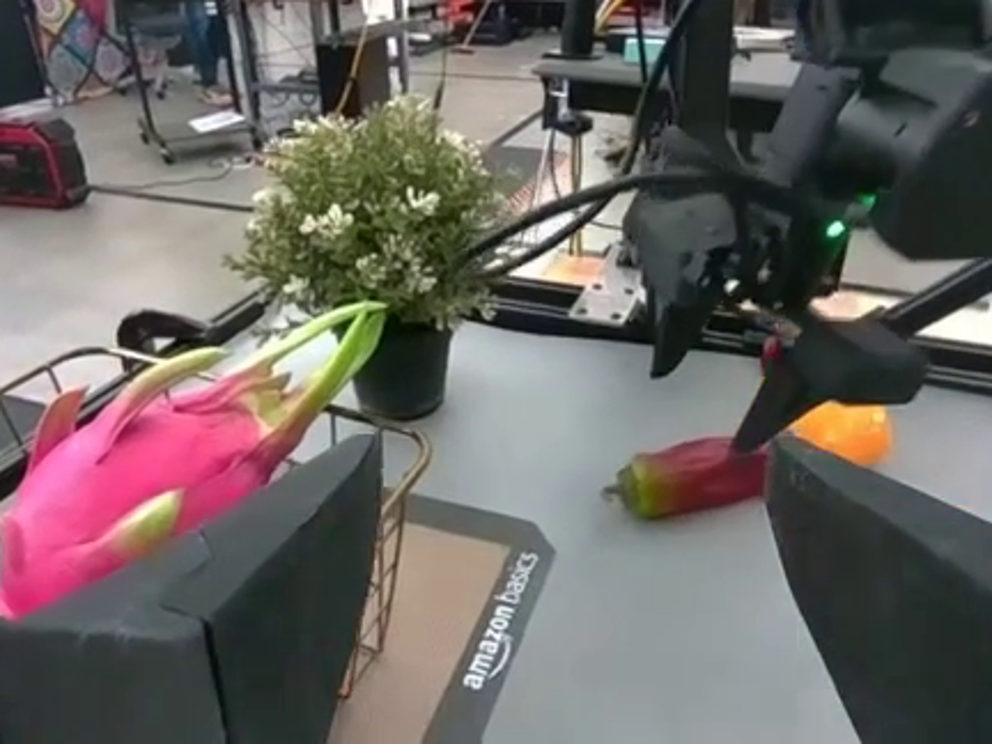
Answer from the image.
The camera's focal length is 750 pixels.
[request] Packing a shelf left to right in the order shown in the photo, does the dragon fruit at <132, 478> go in before or after the red pepper at <699, 476>? Format: JSON
[reply] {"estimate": "before"}
[request] On which side should I place a label so it sits over the red pepper at <699, 476>, right or left? Format: JSON
[reply] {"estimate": "right"}
[request] With depth measured from the camera, does `depth(the dragon fruit at <132, 478>) < depth(the red pepper at <699, 476>)` hold? Format: JSON
[reply] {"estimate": "yes"}
